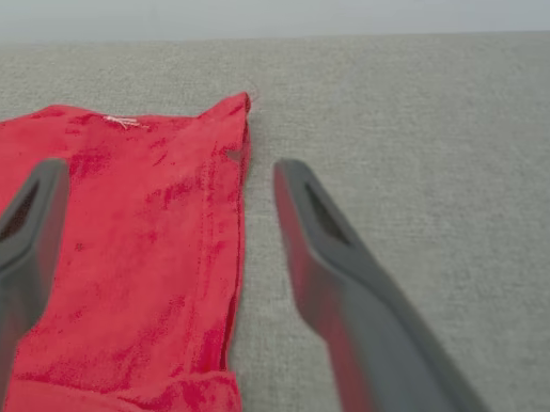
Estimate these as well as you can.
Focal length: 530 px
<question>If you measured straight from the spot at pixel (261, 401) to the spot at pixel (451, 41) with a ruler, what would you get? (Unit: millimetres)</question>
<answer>300 mm.</answer>
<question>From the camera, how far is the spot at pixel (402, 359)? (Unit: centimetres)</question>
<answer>7.2 cm.</answer>
